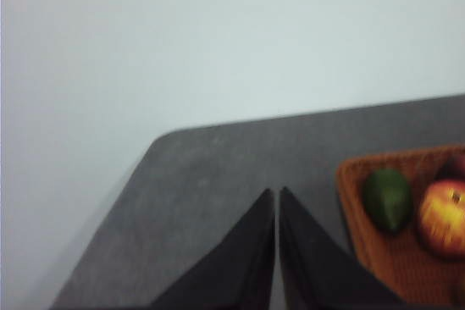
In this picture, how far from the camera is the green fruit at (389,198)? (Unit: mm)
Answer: 425 mm
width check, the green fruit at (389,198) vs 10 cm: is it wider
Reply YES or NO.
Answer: NO
